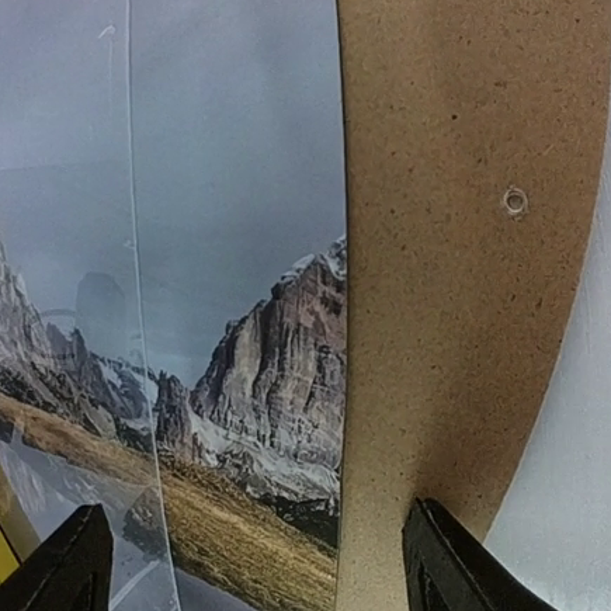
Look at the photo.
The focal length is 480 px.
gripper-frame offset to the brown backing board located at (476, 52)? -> right 0.040 meters, then up 0.093 meters, then forward 0.024 meters
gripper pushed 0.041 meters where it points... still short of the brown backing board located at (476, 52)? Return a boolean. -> false
